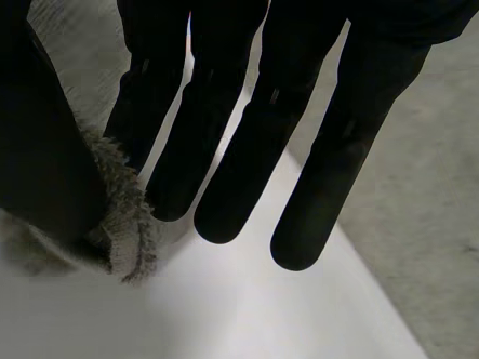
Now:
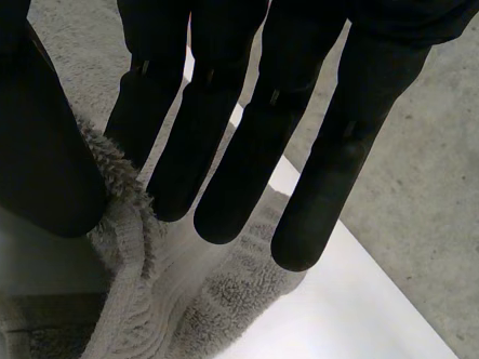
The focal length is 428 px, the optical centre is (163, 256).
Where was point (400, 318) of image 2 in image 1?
[373, 307]
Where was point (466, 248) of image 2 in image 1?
[451, 250]
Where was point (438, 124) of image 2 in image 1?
[435, 123]
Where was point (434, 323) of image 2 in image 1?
[412, 327]
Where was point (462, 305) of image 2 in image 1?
[442, 310]
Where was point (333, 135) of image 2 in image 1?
on the gripper
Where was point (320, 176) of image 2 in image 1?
on the gripper
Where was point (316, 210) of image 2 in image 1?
on the gripper
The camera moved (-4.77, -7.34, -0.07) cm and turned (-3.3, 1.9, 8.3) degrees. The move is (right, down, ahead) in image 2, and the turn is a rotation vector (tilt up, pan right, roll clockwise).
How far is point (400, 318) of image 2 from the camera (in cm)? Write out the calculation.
Same point in image 1: (373, 307)
Lens distortion: small
With the camera's turn undone = (373, 307) rotated by (3.3, -1.9, -8.3) degrees = (358, 252)
Parallax in y = 252 − 318 = -66 px
Pixels from centre = 252 − 256 = -4 px
Depth = (focal length × move down − pixels from centre × move ahead) / parallax = (428 × (-7.34) − (-4) × (-0.07)) / (-66) = (-3141.52 − 0.28) / (-66) = -3141.8 / (-66) = 47.6 cm
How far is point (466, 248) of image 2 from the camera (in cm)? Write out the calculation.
Same point in image 1: (451, 250)
Lens distortion: small
With the camera's turn undone = (451, 250) rotated by (3.3, -1.9, -8.3) degrees = (427, 186)
Parallax in y = 186 − 248 = -62 px
Pixels from centre = 186 − 256 = -70 px
Depth = (focal length × move down − pixels from centre × move ahead) / parallax = (428 × (-7.34) − (-70) × (-0.07)) / (-62) = (-3141.52 − 4.9) / (-62) = -3146.42 / (-62) = 50.7 cm
